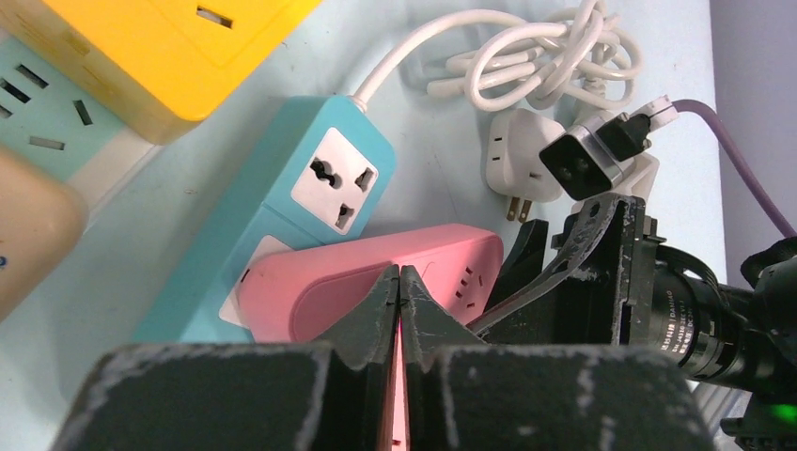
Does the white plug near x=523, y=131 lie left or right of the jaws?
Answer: The answer is right.
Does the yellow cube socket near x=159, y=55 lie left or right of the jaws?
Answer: The answer is left.
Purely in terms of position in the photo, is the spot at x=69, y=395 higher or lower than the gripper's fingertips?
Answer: In the photo, the spot at x=69, y=395 appears lower than the gripper's fingertips.
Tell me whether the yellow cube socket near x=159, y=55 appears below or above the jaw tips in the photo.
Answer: In the photo, the yellow cube socket near x=159, y=55 is above the jaw tips.
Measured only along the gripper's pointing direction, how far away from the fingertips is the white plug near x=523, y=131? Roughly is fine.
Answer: About 135 millimetres, forward only.
